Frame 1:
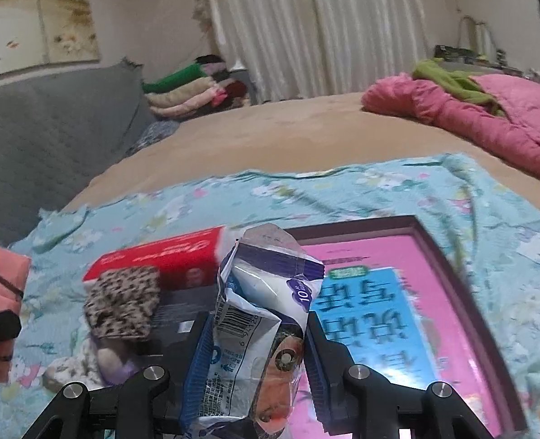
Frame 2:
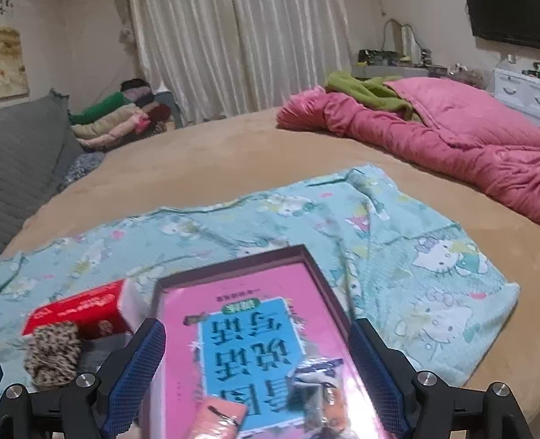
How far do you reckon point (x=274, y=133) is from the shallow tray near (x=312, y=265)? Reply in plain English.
They're about 87.0 cm apart.
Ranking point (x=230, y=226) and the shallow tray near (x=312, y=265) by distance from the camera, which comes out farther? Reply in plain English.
Point (x=230, y=226), it's more distant.
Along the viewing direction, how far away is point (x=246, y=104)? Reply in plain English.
About 274.7 cm.
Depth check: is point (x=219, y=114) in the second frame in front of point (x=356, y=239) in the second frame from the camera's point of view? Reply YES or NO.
NO.
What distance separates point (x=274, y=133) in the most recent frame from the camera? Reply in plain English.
113.3 cm or so.
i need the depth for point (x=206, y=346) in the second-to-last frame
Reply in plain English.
9.4 cm.
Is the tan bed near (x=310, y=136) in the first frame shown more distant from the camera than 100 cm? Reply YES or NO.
NO.
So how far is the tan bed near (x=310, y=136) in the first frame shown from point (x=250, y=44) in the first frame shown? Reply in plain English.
They're about 213.5 cm apart.
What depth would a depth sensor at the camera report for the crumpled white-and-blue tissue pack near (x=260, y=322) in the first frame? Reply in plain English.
The depth is 9.4 cm.
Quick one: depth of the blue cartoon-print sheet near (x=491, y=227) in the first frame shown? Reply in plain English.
Approximately 31.3 cm.
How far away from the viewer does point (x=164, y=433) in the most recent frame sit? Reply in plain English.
Approximately 20.1 cm.
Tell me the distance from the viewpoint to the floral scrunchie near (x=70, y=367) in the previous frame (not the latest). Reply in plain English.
Maybe 17.0 cm.
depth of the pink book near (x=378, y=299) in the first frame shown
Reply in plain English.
Looks like 27.0 cm.
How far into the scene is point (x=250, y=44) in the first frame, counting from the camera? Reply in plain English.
The depth is 236.5 cm.
